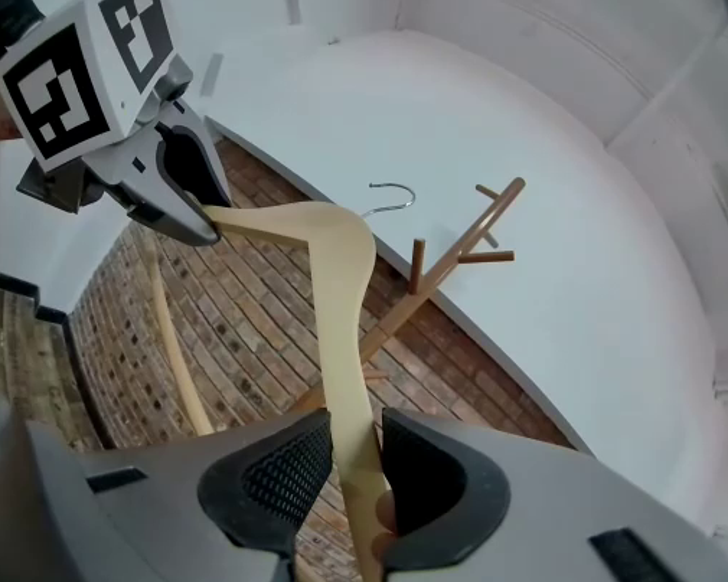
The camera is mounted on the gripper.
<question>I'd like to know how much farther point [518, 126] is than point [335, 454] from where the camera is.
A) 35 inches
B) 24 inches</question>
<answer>B</answer>
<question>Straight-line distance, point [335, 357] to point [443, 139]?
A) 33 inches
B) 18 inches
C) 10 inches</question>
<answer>A</answer>
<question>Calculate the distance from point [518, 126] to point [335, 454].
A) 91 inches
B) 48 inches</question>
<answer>B</answer>
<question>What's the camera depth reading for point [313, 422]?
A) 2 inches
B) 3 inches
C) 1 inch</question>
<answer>B</answer>
